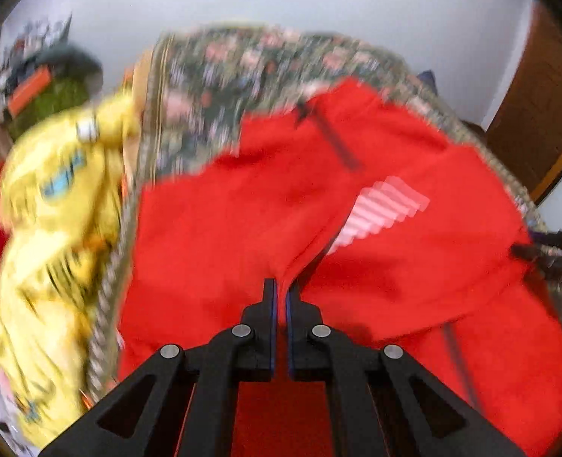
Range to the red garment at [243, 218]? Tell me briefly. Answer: About 9 inches from the camera.
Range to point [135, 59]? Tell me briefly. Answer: About 33 inches from the camera.
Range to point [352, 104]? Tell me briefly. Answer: About 11 inches from the camera.
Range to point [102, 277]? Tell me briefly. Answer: About 8 inches from the camera.
